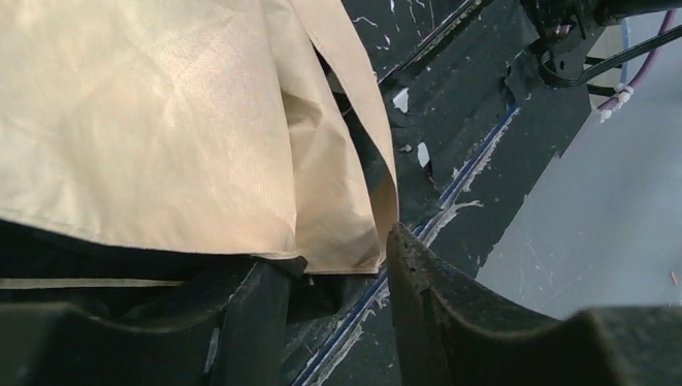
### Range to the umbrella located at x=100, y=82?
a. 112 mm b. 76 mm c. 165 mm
a. 112 mm

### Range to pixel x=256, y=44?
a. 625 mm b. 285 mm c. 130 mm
c. 130 mm

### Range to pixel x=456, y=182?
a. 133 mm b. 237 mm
b. 237 mm

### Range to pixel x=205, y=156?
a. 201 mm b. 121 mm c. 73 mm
b. 121 mm

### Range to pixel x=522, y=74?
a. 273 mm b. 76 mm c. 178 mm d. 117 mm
a. 273 mm

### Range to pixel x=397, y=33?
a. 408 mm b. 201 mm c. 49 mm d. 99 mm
b. 201 mm

